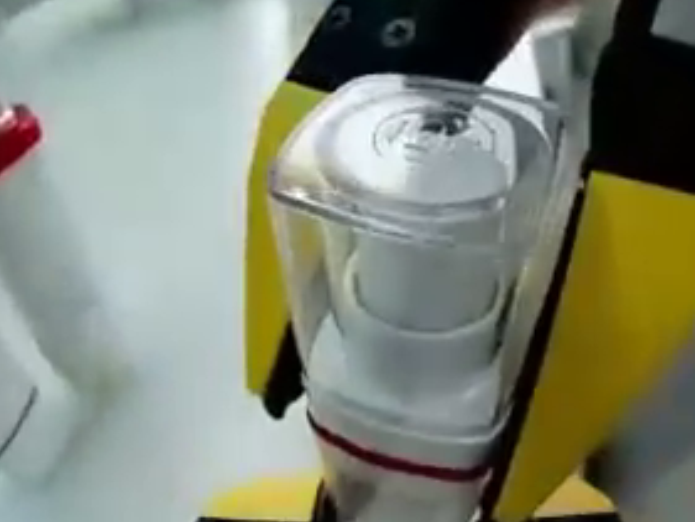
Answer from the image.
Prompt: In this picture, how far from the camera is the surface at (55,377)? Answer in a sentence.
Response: The surface at (55,377) lies at roughly 23.4 centimeters from the camera.

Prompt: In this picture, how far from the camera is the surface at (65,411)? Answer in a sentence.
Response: The surface at (65,411) lies at roughly 21.8 centimeters from the camera.

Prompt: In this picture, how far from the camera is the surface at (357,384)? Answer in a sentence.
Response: The surface at (357,384) lies at roughly 6.4 centimeters from the camera.

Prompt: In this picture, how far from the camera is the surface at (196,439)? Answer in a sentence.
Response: The surface at (196,439) lies at roughly 20.8 centimeters from the camera.

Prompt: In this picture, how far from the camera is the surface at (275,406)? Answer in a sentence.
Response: The surface at (275,406) lies at roughly 8.1 centimeters from the camera.

